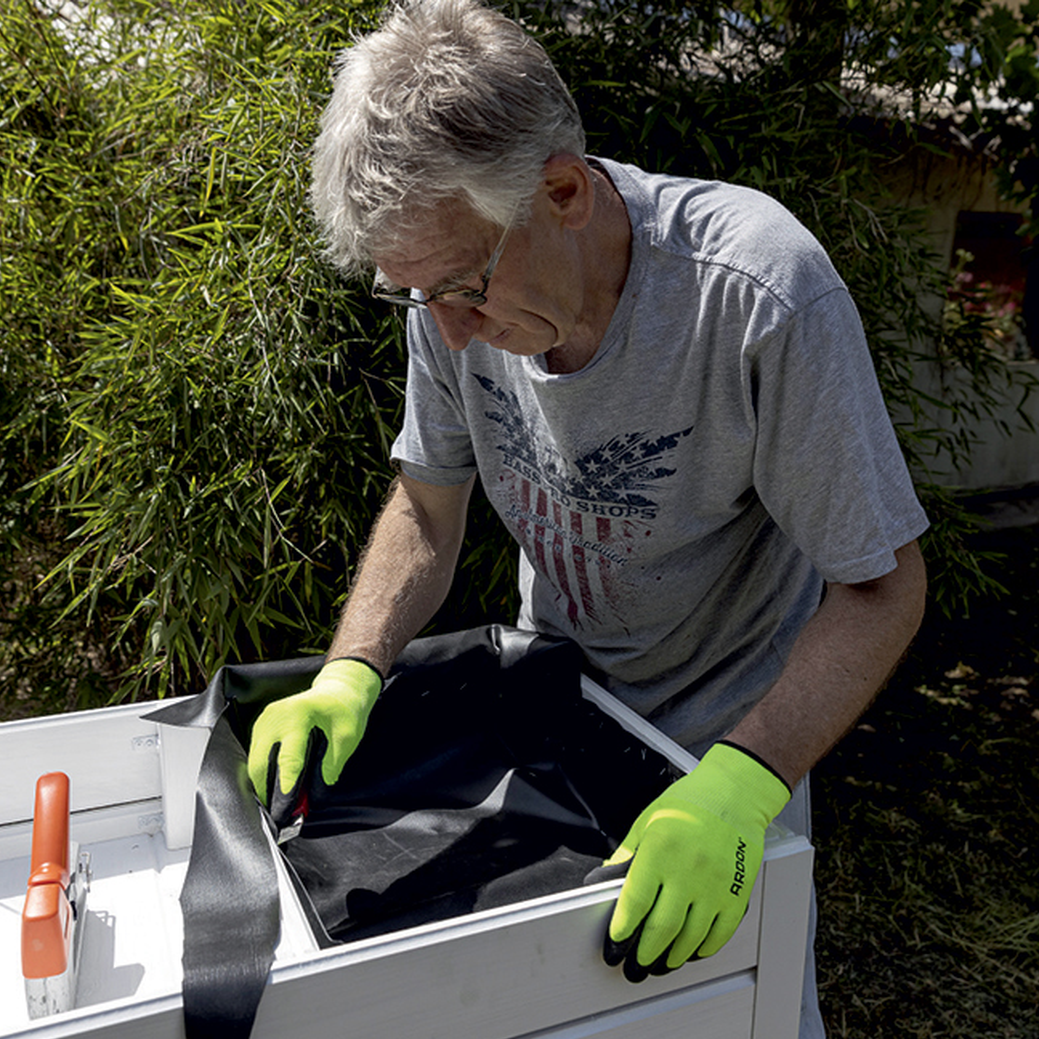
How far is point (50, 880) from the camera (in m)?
0.916
